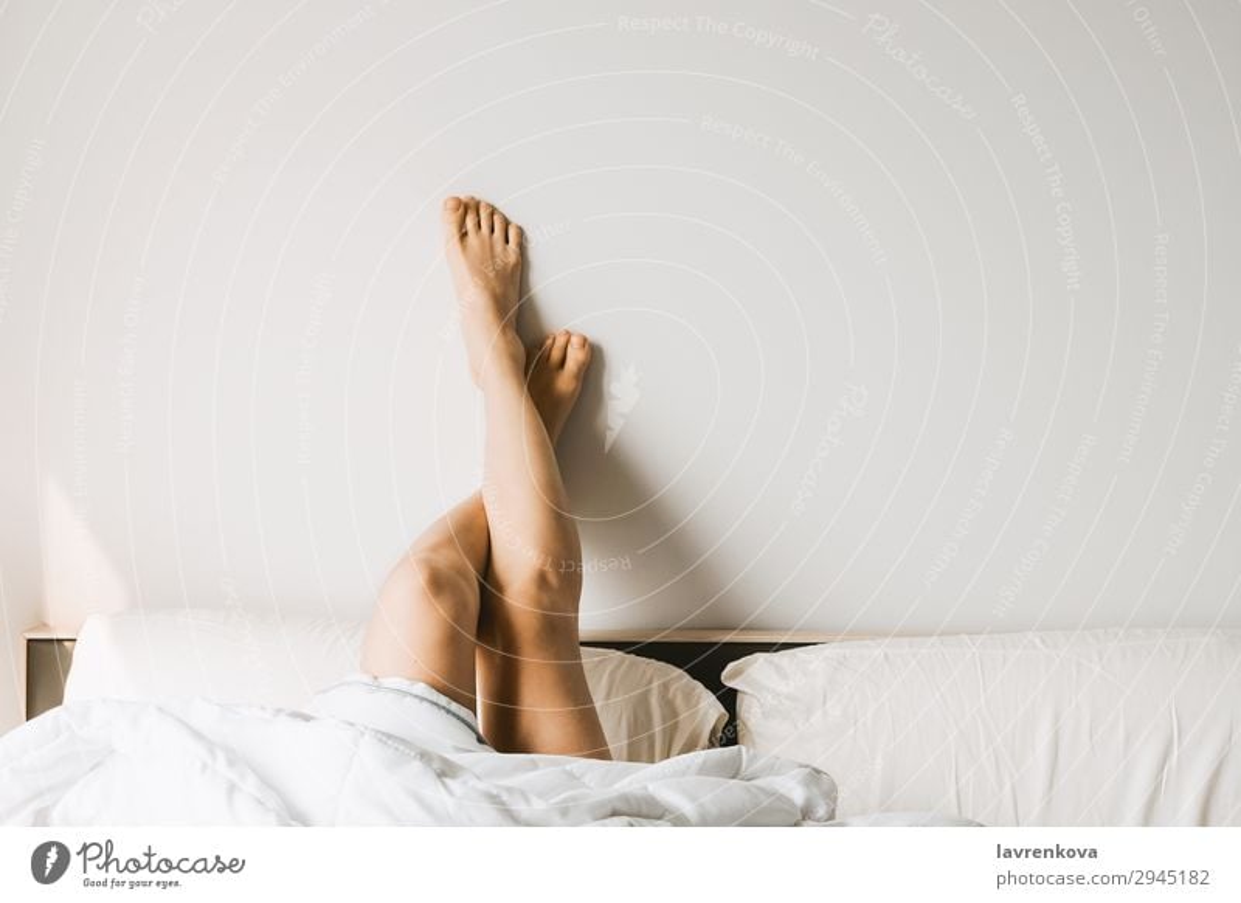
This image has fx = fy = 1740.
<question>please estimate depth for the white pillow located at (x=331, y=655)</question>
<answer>6.3 ft.</answer>
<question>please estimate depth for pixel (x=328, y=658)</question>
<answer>6.3 ft.</answer>
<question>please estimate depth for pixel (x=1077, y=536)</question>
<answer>6.5 ft.</answer>
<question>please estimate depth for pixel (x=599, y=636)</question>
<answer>6.6 ft.</answer>
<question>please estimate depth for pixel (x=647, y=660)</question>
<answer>6.4 ft.</answer>
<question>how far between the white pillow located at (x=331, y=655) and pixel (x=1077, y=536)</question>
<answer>2.8 ft.</answer>
